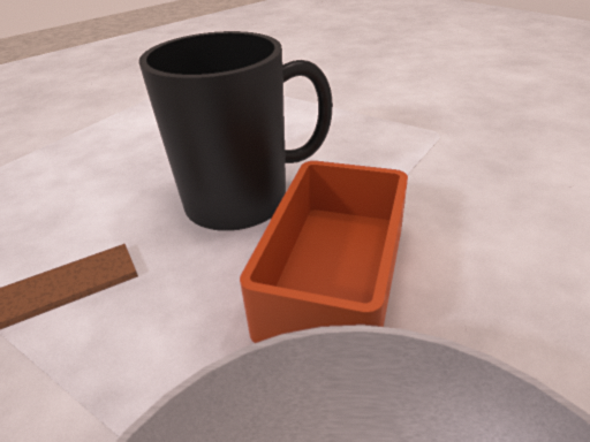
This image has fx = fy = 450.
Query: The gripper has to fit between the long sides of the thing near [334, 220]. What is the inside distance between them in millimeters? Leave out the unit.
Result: 56
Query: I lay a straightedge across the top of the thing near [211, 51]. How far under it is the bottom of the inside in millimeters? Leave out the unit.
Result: 99
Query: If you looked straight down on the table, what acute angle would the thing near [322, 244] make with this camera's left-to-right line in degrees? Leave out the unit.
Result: 73
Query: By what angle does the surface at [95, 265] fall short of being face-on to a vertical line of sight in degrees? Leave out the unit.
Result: 0
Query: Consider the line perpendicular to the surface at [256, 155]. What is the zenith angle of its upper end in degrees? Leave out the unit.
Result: 88
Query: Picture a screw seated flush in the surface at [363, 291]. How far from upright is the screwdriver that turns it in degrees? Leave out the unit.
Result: 0
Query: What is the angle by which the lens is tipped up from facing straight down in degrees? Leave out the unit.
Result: 52
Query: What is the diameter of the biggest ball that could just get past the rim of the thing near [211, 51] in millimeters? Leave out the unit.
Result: 74
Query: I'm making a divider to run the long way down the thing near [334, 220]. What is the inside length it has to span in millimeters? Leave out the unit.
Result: 105
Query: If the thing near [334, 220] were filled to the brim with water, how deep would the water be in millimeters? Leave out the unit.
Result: 36
